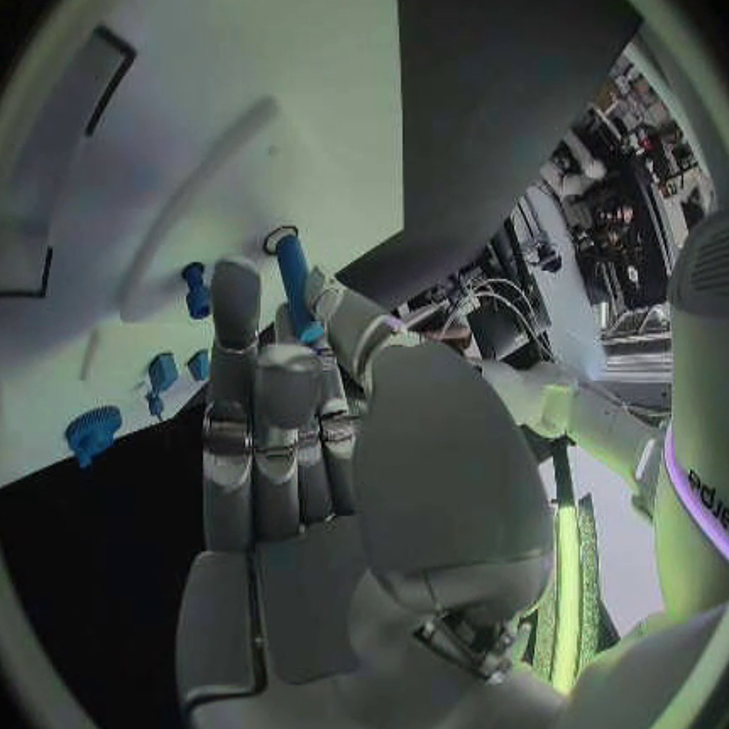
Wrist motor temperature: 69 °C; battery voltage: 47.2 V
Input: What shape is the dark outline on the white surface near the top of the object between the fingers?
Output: A round ring
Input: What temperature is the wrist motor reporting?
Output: The wrist motor is reporting 69 °C.
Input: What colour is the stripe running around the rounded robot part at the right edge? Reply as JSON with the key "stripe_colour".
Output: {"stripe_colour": "purple"}
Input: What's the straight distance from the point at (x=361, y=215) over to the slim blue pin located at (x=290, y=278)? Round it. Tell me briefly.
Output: Roughly 3 inches in a straight line.
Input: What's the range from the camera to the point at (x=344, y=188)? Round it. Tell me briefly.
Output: Around 5 inches.
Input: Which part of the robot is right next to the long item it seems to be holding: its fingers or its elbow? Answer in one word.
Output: Fingers
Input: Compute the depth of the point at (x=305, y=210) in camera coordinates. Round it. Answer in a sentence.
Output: The depth is 5 inches.
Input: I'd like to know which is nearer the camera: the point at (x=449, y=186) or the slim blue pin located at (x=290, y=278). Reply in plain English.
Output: The slim blue pin located at (x=290, y=278), by the look of it.
